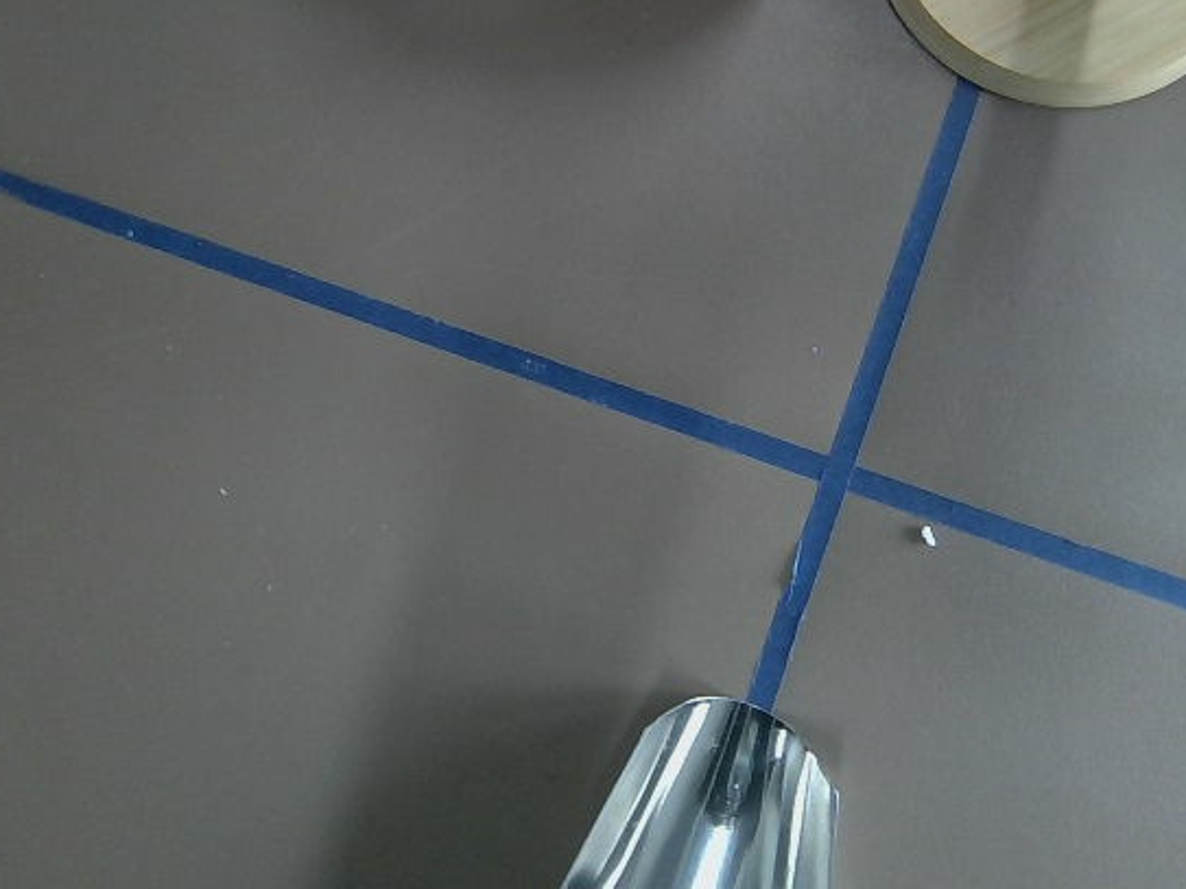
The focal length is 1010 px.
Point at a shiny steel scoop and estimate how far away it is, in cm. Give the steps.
Location: (724, 802)
Opposite edges: (612, 793), (835, 793)
Span in the image = 835 - 612 = 223 px
Physical span ≈ 7.9 cm
Distance = focal length * physical span / span in the image = 1010 * 7.9 / 223 = 35.8 cm
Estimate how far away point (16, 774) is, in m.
0.37
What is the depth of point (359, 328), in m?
0.39
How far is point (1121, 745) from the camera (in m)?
0.36
